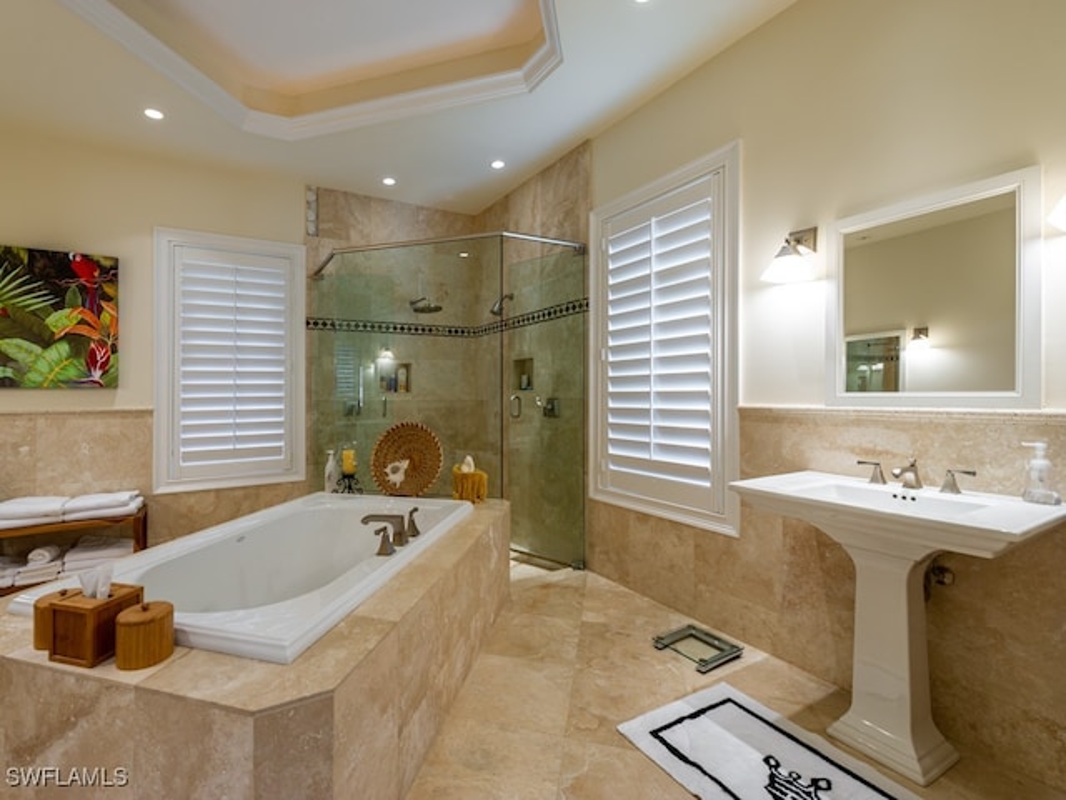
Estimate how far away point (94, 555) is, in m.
2.766
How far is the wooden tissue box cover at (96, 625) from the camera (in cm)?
121.5
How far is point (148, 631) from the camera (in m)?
1.202
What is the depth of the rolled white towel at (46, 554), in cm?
265.0
